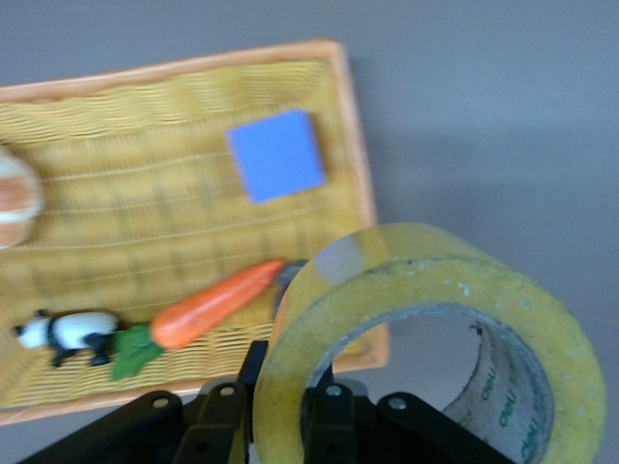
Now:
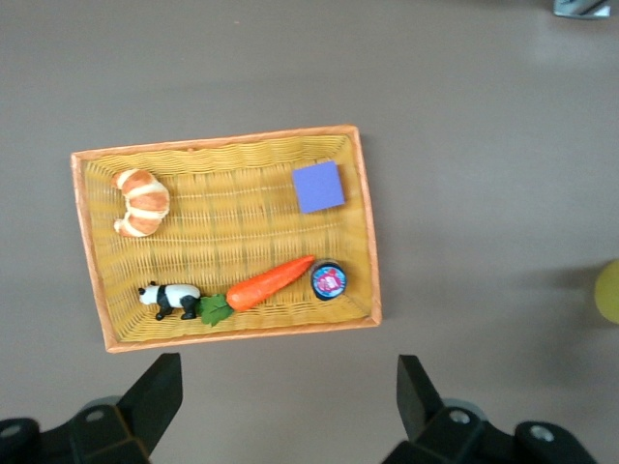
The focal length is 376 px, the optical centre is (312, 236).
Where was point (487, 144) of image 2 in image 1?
[555, 64]
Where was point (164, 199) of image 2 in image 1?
[24, 189]
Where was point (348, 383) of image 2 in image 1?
hidden
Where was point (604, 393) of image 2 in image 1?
out of view
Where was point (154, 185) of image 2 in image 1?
[2, 166]
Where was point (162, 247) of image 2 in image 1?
[46, 260]
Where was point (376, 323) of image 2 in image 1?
[381, 362]
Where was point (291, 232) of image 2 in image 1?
[246, 224]
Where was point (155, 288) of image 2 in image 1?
[42, 324]
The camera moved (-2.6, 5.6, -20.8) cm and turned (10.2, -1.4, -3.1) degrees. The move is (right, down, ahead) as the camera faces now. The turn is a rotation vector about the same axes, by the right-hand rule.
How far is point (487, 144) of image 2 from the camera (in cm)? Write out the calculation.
Match in image 1: (555, 64)
Lens distortion: small
With the camera's turn undone = (555, 64) rotated by (-10.2, 1.4, 3.1) degrees = (560, 150)
Parallax in x = 560 − 487 = 73 px
Pixels from centre = 560 − 312 = 248 px
Depth = (focal length × move right − pixels from centre × move ahead) / parallax = (376 × (-2.6) − 248 × (-20.8)) / 73 = (-977.6 − (-5158.4)) / 73 = 4180.8 / 73 = 57.3 cm
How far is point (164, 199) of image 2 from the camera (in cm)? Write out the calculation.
Match in image 1: (24, 189)
Lens distortion: small
With the camera's turn undone = (24, 189) rotated by (-10.2, 1.4, 3.1) degrees = (42, 242)
Parallax in x = 42 − 164 = -122 px
Pixels from centre = 42 − 312 = -270 px
Depth = (focal length × move right − pixels from centre × move ahead) / parallax = (376 × (-2.6) − (-270) × (-20.8)) / (-122) = (-977.6 − 5616) / (-122) = -6593.6 / (-122) = 54.0 cm
